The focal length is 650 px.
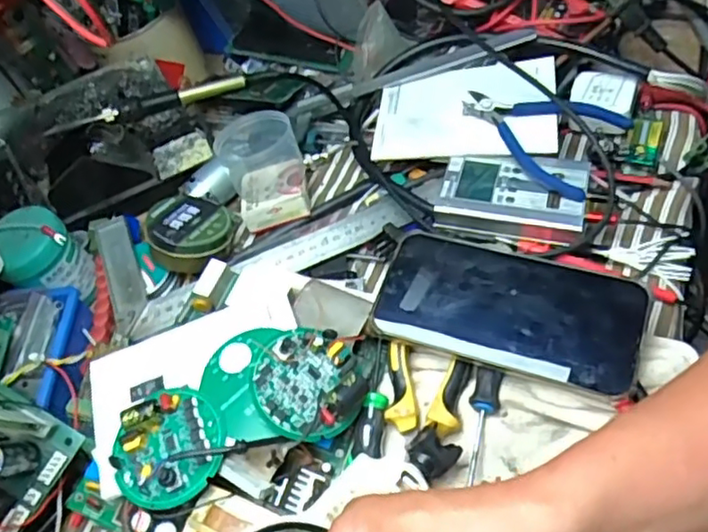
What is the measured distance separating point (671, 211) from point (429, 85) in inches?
8.52

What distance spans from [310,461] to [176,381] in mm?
102

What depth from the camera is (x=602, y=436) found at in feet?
0.985

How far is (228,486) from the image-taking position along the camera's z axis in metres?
0.386

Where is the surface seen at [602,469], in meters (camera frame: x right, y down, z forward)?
(0.109, 0.089, 0.284)

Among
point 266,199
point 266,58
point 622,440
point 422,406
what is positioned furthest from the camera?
point 266,58

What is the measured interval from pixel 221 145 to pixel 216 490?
0.300 m

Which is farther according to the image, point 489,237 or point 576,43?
point 576,43

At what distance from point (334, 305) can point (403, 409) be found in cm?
8.4

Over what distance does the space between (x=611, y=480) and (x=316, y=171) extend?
36.8cm

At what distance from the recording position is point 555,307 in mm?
401

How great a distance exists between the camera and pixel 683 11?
22.66 inches

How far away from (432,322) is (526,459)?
99mm

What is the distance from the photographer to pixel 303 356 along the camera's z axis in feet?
1.347

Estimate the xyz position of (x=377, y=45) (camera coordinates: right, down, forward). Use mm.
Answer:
(20, -190, 559)

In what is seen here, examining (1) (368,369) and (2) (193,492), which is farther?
(1) (368,369)

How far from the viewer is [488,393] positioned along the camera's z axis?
39.4 cm

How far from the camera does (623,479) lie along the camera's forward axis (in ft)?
0.925

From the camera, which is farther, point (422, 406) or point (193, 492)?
point (422, 406)

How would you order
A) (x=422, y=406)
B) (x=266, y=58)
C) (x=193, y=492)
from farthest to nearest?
(x=266, y=58) → (x=422, y=406) → (x=193, y=492)

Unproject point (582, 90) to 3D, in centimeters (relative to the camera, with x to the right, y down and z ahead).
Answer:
(18.9, -14.5, 53.3)

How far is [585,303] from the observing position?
0.396 meters

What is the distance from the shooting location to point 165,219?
0.512 metres
